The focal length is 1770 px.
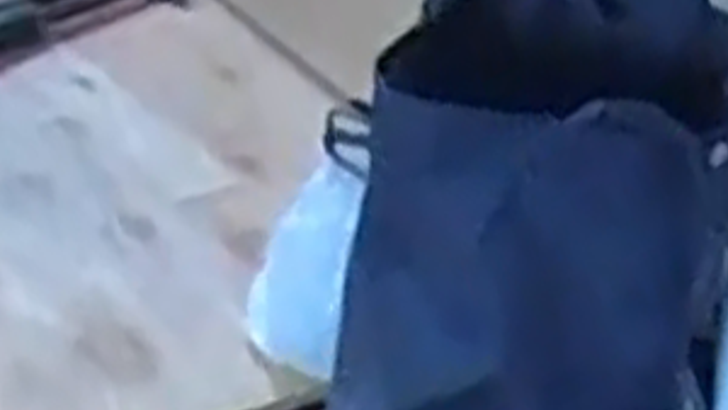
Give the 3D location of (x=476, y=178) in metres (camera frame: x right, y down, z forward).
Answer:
(0.044, -0.010, 0.694)

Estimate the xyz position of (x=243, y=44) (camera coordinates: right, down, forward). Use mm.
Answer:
(-87, -118, 1318)

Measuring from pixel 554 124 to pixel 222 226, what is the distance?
1.437 feet

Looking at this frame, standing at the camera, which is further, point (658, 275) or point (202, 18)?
point (202, 18)

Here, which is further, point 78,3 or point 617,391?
point 78,3

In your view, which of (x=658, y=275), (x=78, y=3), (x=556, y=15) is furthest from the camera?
(x=78, y=3)

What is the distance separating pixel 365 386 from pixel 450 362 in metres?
0.049

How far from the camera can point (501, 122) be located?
0.682 m

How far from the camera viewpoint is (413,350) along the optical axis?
747 millimetres

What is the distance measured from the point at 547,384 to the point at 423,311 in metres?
0.060

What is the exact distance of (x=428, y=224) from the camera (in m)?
0.714

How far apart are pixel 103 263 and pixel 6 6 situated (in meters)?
0.319

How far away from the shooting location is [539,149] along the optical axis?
688 mm

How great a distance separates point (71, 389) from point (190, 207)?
20.0 centimetres

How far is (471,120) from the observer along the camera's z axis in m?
0.675

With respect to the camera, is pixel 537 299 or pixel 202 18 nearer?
pixel 537 299

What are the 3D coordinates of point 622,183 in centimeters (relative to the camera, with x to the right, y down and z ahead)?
(10.2, -0.9, 69.7)

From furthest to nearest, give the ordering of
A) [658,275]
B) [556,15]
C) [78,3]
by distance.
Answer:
[78,3] → [556,15] → [658,275]

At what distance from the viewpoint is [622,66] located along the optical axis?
2.658ft

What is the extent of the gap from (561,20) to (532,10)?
0.015 metres

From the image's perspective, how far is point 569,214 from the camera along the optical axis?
0.704 m

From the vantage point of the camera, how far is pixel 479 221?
707 millimetres

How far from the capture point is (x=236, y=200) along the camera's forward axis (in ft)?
3.666
